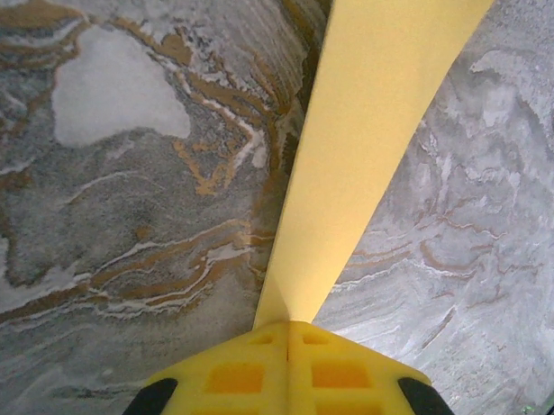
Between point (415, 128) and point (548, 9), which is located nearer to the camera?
point (415, 128)

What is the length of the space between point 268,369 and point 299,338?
0.047 ft

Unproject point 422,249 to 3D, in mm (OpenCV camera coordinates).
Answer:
(51, 15, 124)

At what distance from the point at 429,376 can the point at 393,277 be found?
7.0 centimetres

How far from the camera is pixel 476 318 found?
17.1cm

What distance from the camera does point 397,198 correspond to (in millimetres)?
109

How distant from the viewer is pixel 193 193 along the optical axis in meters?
0.069

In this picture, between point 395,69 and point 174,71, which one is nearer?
point 174,71

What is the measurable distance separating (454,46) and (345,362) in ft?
0.310

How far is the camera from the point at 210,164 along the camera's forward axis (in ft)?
0.229

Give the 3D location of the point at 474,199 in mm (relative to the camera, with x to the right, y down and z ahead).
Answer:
(78, -3, 139)

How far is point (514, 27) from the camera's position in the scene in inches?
4.89

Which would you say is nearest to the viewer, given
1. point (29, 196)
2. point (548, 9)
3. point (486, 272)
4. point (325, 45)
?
point (29, 196)

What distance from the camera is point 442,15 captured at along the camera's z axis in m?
0.097

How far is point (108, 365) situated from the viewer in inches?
2.66

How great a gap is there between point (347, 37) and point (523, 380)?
29.2 cm

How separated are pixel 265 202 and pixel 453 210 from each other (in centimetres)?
8.6

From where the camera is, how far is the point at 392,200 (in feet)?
0.352

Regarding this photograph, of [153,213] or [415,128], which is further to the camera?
[415,128]

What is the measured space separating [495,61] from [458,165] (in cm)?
3.8

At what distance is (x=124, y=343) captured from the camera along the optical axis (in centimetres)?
6.8

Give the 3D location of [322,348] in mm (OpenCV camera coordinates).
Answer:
(9, 30, 73)

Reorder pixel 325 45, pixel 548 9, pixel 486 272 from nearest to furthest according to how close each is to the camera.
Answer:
pixel 325 45 → pixel 548 9 → pixel 486 272
